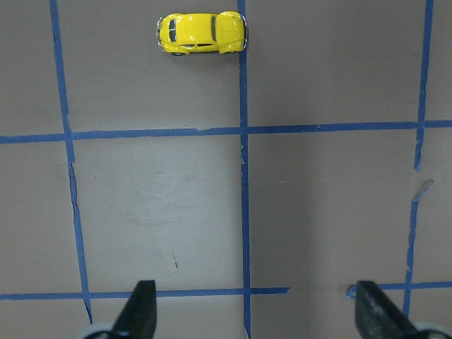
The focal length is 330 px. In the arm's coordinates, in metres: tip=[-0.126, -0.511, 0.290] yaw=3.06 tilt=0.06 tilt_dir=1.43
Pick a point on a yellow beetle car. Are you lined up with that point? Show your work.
Yellow beetle car: pixel (184, 34)
Going straight down, the gripper lands at: (237, 177)
Offset right in the image ≈ -0.062 m
Offset up in the image ≈ 0.181 m
Image right, in the arm's axes = (cos(yaw), sin(yaw)) = (cos(3.06), sin(3.06)) = (-0.997, 0.082)
Image up, in the arm's axes = (-sin(yaw), cos(yaw)) = (-0.082, -0.997)
Move = offset right × image right + offset up × image up = -0.062 × (-0.997, 0.082) + 0.181 × (-0.082, -0.997) = (0.047, -0.186) m
New position = tip + move = (-0.126, -0.511) + (0.047, -0.186) = (-0.079, -0.697) m
Length of the move = √(0.047² + (-0.186)²) = 0.192 m
Lined up (within 0.02 m)? 0.192 ≥ 0.02, so no
